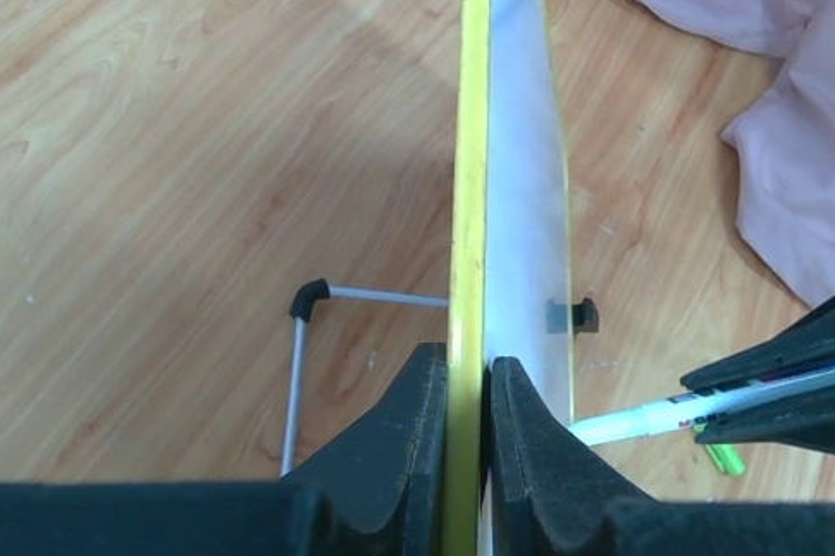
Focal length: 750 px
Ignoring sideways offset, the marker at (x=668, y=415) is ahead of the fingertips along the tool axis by 3.0 cm.
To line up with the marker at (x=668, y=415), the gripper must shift right.
